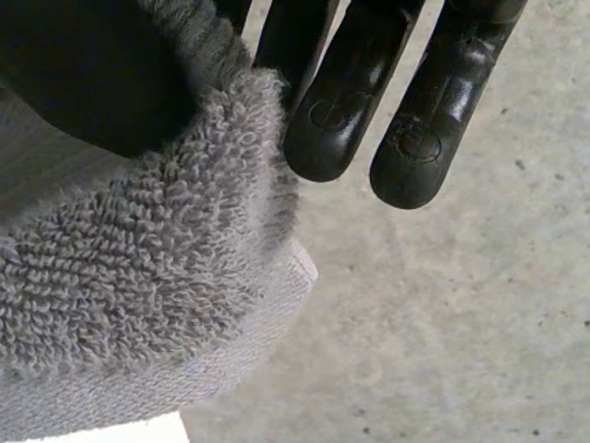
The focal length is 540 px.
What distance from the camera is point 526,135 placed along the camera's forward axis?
0.574m

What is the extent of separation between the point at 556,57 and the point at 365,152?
208 millimetres

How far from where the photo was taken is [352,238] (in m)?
0.609

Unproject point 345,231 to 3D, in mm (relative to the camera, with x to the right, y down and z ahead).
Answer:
(55, 11, 608)

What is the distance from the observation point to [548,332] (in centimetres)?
61.2

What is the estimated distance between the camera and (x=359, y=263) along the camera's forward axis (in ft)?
2.015

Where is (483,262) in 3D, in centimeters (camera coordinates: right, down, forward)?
(20.0, 4.3, 60.3)

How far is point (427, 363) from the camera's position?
2.069ft

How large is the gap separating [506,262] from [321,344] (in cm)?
22.0

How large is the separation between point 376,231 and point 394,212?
2.9 cm

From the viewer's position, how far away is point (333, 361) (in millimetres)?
637

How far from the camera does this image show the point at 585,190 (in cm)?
58.0

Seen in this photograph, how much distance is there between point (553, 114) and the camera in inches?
22.36

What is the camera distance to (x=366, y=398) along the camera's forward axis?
2.112 feet

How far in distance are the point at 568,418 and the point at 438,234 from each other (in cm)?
24.8

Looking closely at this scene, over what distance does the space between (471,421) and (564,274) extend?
0.636ft

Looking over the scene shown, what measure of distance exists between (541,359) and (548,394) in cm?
4.0

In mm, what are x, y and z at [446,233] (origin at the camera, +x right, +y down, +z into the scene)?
(161, 12, 600)
